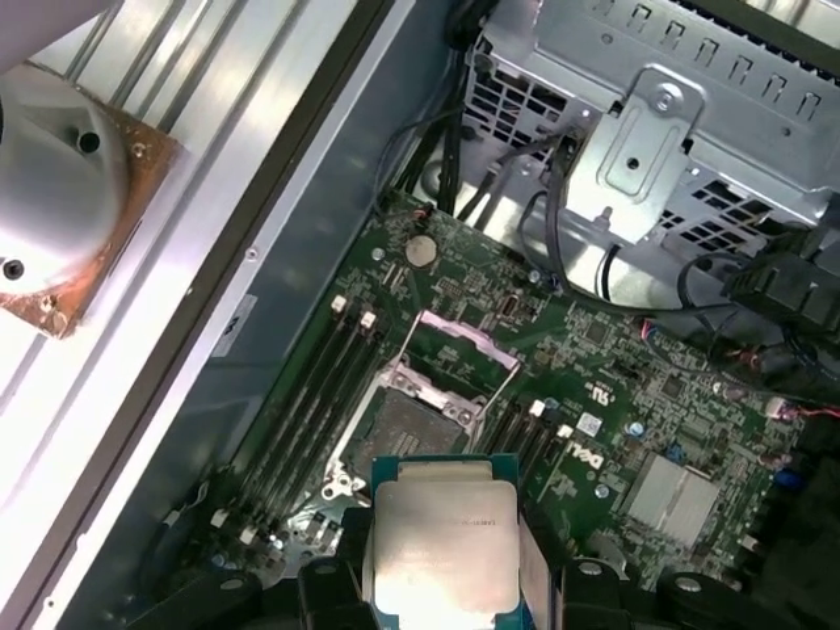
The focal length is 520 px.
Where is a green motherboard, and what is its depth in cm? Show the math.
Pixel: (649, 458)
Edge pixels: (301, 337), (723, 572)
Size in pixels = √((723 - 301)² + (572 - 337)²) = 483 px
Actual size ≈ 30.0 cm
Depth = focal length × actual size / size in pixels = 520 × 30.0 / 483 = 32.3 cm
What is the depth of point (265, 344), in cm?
27.5
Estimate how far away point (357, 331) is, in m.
0.326
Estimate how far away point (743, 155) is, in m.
0.255
